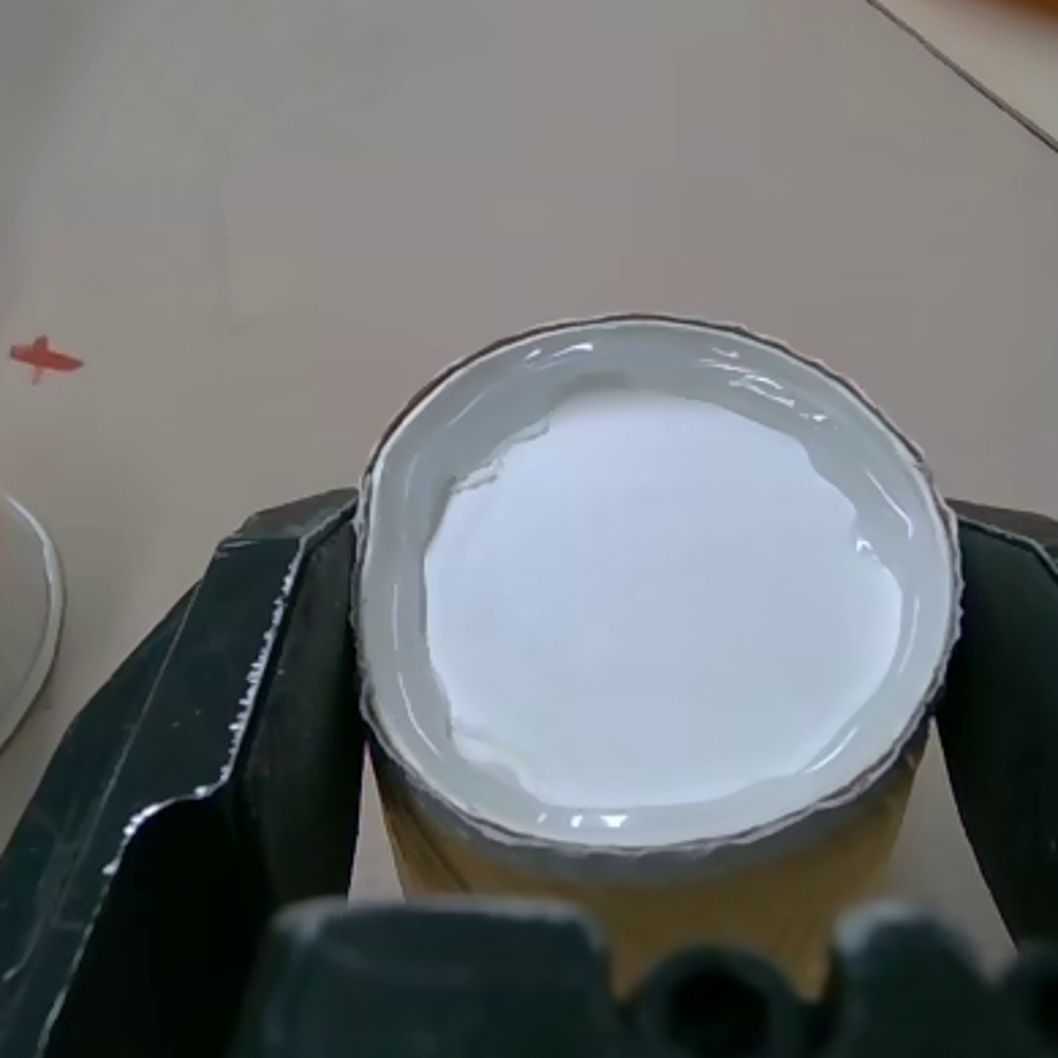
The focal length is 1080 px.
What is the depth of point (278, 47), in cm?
28.4
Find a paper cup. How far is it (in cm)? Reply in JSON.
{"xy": [659, 586], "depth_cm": 8.8}
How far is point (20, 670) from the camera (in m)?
0.177
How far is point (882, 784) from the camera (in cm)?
7.7
